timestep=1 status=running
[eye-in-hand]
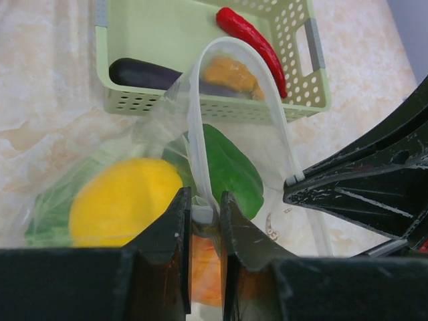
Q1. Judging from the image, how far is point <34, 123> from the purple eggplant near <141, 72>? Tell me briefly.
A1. Close to 12.6cm.

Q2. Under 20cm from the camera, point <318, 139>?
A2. No

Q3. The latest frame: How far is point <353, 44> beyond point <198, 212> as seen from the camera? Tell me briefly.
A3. 46.9cm, approximately.

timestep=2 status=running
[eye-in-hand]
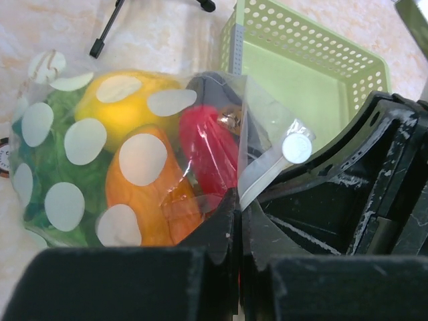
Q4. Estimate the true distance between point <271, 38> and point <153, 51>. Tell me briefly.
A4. Looks like 18.3cm.

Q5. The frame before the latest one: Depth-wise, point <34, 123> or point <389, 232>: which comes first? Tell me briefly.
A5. Point <389, 232> sits closer.

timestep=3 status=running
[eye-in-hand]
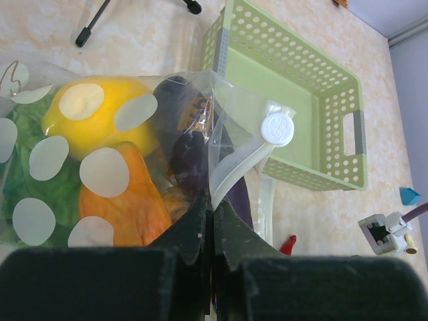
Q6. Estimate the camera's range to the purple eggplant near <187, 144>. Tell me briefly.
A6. The camera is 15.5cm from the purple eggplant near <187, 144>.

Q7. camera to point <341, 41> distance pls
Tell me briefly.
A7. It's roughly 68.4cm from the lens.

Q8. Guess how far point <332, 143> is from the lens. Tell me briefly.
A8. It's about 51.5cm away.

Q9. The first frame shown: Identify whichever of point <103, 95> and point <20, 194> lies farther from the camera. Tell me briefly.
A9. Point <103, 95> is deeper.

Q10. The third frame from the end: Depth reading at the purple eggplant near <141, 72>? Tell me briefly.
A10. The depth is 31.7cm.

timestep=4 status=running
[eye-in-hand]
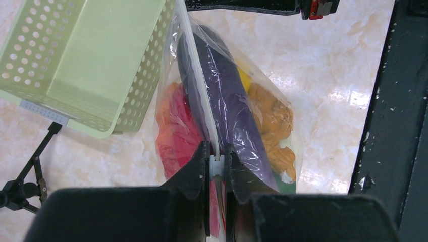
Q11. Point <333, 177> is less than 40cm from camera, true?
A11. Yes

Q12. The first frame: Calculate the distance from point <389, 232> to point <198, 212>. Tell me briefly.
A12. About 13.9cm, straight-line.

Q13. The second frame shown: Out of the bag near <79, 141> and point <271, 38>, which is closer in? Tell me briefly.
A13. That's the bag near <79, 141>.

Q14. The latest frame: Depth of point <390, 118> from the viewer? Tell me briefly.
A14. About 30.0cm from the camera.

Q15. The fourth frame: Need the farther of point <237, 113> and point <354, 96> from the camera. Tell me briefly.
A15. That's point <354, 96>.

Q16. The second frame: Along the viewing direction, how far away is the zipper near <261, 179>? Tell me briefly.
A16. That's 13.2cm.

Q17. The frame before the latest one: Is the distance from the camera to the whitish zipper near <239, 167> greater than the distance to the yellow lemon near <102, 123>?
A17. No

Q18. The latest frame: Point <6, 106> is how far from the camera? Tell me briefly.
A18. 39.5cm.

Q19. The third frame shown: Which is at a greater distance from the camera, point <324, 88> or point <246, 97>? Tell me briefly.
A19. Probably point <324, 88>.

